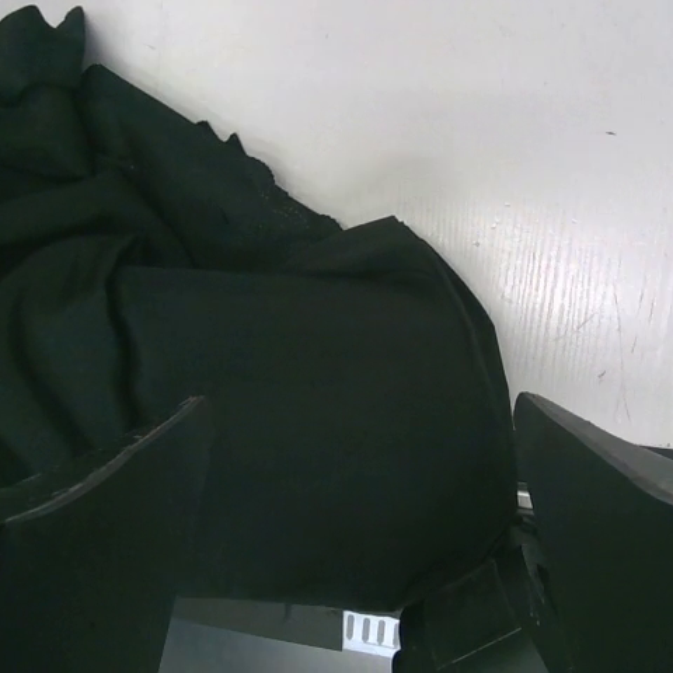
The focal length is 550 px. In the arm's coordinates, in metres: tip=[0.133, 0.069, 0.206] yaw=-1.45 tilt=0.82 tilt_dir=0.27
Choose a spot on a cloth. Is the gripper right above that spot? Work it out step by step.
Cloth: at (117, 267)
Spot straight below the gripper: (412, 352)
Error right in the picture ≈ -0.171 m
Error up in the picture ≈ 0.052 m
Picture right, in the arm's axes = (cos(yaw), sin(yaw)) = (cos(-1.45), sin(-1.45)) = (0.121, -0.993)
Picture up, in the arm's axes = (-sin(yaw), cos(yaw)) = (0.993, 0.121)
Move = error right × picture right + error up × picture up = -0.171 × (0.121, -0.993) + 0.052 × (0.993, 0.121) = (0.031, 0.176) m
New position = tip + move = (0.133, 0.069) + (0.031, 0.176) = (0.164, 0.245) m
Length of the move = √(0.031² + 0.176²) = 0.179 m
Lined up (within 0.02 m)? 0.179 ≥ 0.02, so no
